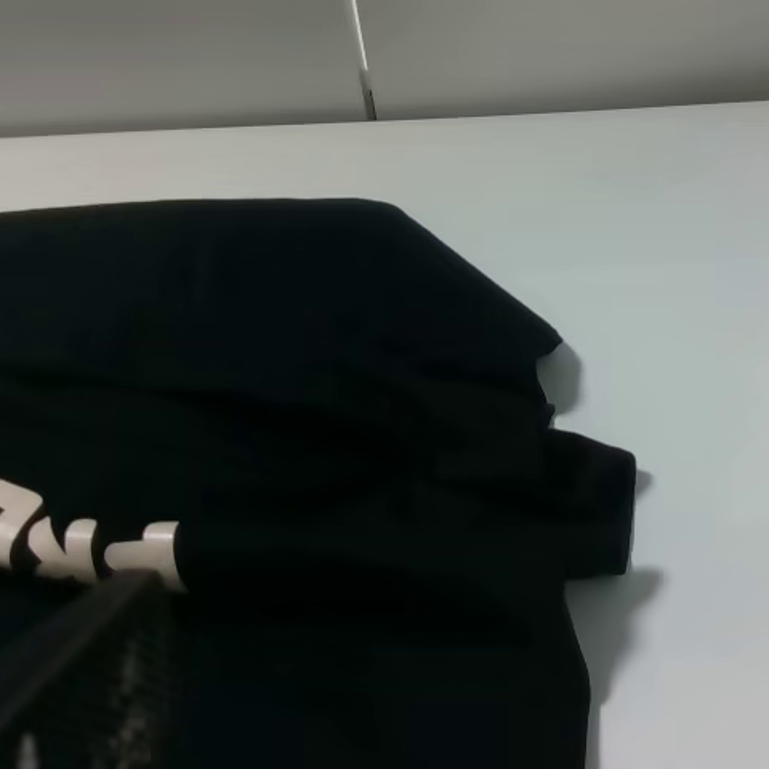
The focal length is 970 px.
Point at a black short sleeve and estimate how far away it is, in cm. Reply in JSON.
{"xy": [285, 401], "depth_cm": 46.9}
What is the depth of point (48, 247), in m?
0.578
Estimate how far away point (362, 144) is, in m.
0.669
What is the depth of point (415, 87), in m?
0.694
